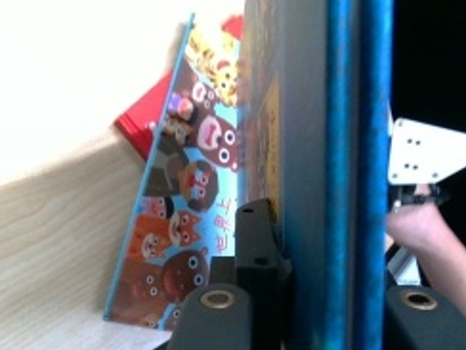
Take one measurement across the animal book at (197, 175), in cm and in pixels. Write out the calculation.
Real size ≈ 26.7 cm
Endpoints: (155, 328), (236, 37)
Size in the image = √((236 − 155)² + (328 − 37)²) = 302 px
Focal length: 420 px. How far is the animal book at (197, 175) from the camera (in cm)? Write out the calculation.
Distance = focal length × real size / size in the image = 420 × 26.7 / 302 = 37.1 cm
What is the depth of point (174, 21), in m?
0.359
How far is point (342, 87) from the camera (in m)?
0.060
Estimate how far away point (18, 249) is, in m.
0.279
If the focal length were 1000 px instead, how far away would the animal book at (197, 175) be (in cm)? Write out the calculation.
Distance = focal length × real size / size in the image = 1000 × 26.7 / 302 = 88.4 cm
